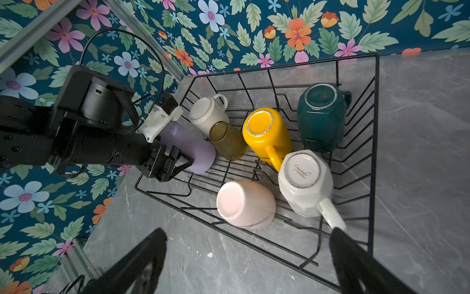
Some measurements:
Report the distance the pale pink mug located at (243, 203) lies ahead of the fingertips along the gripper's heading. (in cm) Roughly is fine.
12 cm
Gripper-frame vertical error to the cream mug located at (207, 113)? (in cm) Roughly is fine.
Down: 3 cm
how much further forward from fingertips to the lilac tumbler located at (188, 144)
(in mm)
275 mm
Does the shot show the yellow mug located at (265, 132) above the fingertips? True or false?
True
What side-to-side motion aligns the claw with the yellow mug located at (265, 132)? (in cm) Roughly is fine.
Right: 4 cm
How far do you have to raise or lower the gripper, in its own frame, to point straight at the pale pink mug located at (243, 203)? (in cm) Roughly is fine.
Down: 10 cm
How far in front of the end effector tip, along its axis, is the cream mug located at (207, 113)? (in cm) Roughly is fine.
34 cm
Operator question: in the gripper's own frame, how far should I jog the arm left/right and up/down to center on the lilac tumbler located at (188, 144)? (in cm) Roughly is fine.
Left: 13 cm, down: 9 cm
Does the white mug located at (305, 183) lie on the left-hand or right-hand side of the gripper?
Right
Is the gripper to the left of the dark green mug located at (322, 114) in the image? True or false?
True
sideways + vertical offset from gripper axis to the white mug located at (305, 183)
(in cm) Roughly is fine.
Right: 8 cm, down: 5 cm
